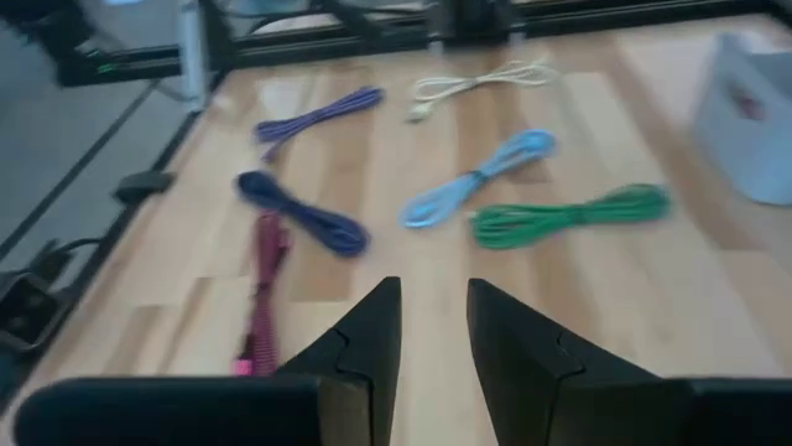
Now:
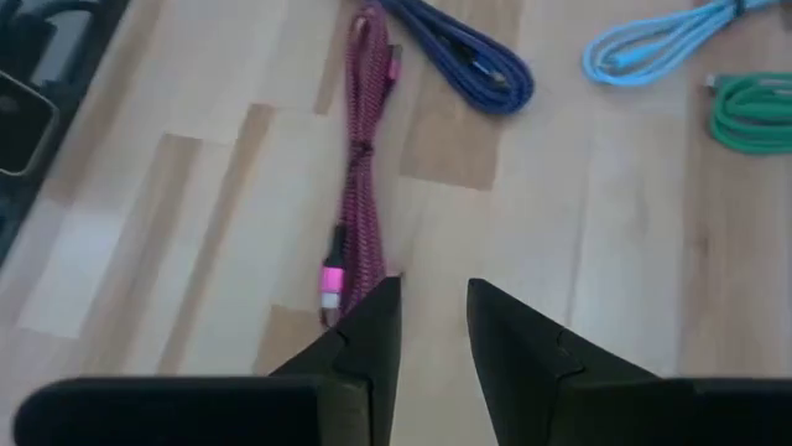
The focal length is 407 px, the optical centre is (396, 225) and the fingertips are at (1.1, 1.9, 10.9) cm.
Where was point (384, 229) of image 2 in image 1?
[280, 336]
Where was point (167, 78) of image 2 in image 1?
[142, 274]
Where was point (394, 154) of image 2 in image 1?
[287, 291]
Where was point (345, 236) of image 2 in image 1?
[254, 340]
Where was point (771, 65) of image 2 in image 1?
[504, 201]
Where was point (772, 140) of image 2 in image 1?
[510, 238]
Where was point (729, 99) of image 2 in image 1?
[480, 222]
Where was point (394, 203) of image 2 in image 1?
[287, 321]
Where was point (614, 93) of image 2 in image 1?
[418, 232]
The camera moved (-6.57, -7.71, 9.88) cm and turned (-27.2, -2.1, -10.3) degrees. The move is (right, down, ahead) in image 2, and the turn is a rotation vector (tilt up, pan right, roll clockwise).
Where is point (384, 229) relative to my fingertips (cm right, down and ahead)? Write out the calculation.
Same point in image 1: (280, 336)
Lens distortion: small
With the camera's turn undone = (280, 336) rotated by (27.2, 2.1, 10.3) degrees = (296, 119)
Disparity in y = 119 - 229 = -110 px
Pixels from centre = 119 - 225 = -106 px
Depth = (focal length * move down - pixels from centre * move ahead) / disparity = (407 * (-7.71) - (-106) * 9.88) / (-110) = (-3137.97 - (-1047.28)) / (-110) = -2090.69 / (-110) = 19.0 cm
Right of the camera = (x - centre x) * depth / focal length = (384 - 396) * 19.0 / 407 = -0.6 cm
Down from the camera = (y - centre y) * depth / focal length = (229 - 225) * 19.0 / 407 = 0.2 cm
From the fingertips = (right, down, depth) - fingertips = (-0.6, 0.2, 19.0) - (1.1, 1.9, 10.9) = (-1.7, -1.7, 8.1) cm
If I closed now, would that point be between the fingertips? no
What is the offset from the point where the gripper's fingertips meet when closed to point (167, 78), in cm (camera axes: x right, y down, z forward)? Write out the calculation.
Same point in image 1: (142, 274)
Lens distortion: small
With the camera's turn undone = (142, 274) rotated by (27.2, 2.1, 10.3) degrees = (155, 26)
Disparity in y = 26 - 78 = -52 px
Pixels from centre = 26 - 225 = -199 px
Depth = (focal length * move down - pixels from centre * move ahead) / disparity = (407 * (-7.71) - (-199) * 9.88) / (-52) = (-3137.97 - (-1966.12)) / (-52) = -1171.85 / (-52) = 22.5 cm
Right of the camera: about -12.8 cm
Down from the camera: about -8.2 cm
From the fingertips = (right, down, depth) - fingertips = (-12.8, -8.2, 22.5) - (1.1, 1.9, 10.9) = (-13.9, -10.1, 11.6) cm
If I closed now, would that point be between the fingertips? no
